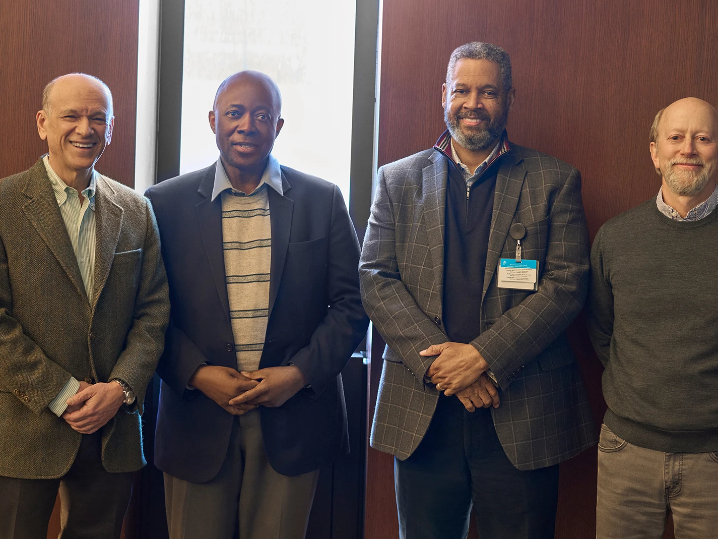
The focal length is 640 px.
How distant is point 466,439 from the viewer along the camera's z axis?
2047 mm

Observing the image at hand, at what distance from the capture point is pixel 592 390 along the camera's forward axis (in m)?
2.59

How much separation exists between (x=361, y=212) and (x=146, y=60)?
1128 millimetres

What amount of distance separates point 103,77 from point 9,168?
0.53 m

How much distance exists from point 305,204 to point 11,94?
1.37 meters

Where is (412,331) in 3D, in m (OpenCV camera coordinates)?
(0.17, 0.19, 2.02)

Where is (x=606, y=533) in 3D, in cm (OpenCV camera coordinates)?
(78, 83, 200)

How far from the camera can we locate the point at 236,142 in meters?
2.19

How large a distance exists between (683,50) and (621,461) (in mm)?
1618

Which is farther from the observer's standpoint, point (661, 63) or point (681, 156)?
point (661, 63)

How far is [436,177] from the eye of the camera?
2197mm

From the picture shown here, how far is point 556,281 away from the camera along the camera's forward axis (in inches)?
80.1

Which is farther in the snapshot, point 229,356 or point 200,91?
point 200,91

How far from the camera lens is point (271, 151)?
2.43m

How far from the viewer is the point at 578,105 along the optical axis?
2.56 m

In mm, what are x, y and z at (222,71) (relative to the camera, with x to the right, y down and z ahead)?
(-617, -900, 2930)

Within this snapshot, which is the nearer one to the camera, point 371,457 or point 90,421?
point 90,421

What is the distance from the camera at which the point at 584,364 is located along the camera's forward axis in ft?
8.45

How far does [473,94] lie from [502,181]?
311 millimetres

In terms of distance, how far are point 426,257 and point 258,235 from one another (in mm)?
590

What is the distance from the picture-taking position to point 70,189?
2042mm
